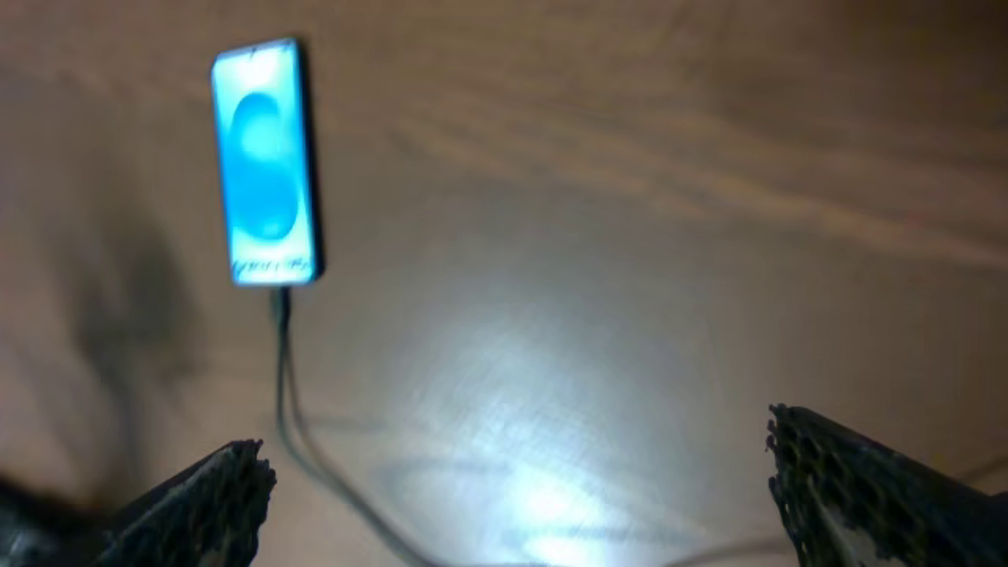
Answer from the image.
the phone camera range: 34.6 cm
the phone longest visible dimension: 15.9 cm
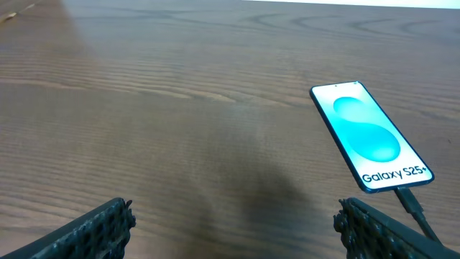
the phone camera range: 23.9 cm
